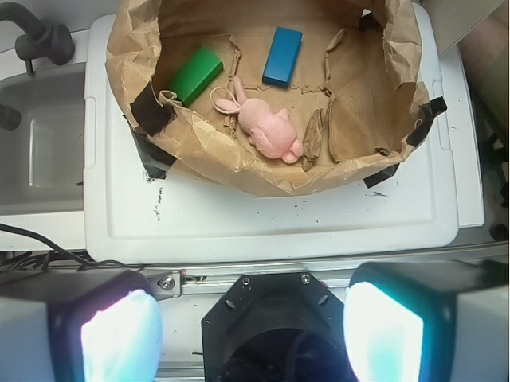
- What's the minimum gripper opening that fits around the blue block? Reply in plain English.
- Somewhere near 0.030 metres.
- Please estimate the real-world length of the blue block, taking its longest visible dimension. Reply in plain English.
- 0.065 metres, roughly.
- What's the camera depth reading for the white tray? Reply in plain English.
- Roughly 0.284 metres.
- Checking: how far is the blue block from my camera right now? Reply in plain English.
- Approximately 0.279 metres.
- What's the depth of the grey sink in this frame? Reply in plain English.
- It's roughly 0.302 metres from the lens.
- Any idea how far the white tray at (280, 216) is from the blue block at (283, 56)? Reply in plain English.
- Roughly 0.172 metres in a straight line.
